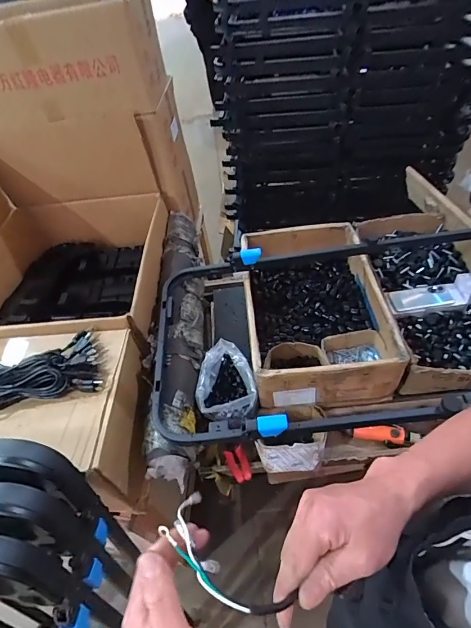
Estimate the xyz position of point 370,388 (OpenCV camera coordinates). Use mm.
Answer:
(321, 179, 882)

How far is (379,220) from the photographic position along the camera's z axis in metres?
1.160

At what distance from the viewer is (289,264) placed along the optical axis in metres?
1.200

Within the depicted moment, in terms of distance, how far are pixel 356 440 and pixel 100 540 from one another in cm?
60.2

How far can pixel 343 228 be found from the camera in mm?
1121

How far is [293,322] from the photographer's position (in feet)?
3.634

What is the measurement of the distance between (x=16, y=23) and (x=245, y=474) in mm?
1243

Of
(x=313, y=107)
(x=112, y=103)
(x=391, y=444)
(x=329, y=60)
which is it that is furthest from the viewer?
(x=313, y=107)

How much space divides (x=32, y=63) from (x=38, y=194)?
39.3 cm

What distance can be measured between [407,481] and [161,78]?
136.9 cm

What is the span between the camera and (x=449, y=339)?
3.172ft

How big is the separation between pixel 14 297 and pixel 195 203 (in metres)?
0.770

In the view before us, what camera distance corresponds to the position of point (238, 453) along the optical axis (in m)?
0.874

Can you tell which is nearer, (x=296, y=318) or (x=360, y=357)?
(x=360, y=357)

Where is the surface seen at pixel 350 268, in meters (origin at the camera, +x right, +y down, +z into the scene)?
(0.357, -0.142, 1.152)

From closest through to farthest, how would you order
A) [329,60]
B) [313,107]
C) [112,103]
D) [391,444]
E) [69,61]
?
[391,444], [69,61], [112,103], [329,60], [313,107]

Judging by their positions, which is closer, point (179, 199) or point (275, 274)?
point (275, 274)

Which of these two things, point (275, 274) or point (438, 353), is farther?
point (275, 274)

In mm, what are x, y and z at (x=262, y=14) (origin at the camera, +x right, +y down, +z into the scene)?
(108, -1192, 1472)

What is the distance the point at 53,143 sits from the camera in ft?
4.059

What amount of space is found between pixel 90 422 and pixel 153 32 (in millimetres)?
1152

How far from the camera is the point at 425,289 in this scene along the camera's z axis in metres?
1.038

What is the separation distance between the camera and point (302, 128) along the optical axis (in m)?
1.634
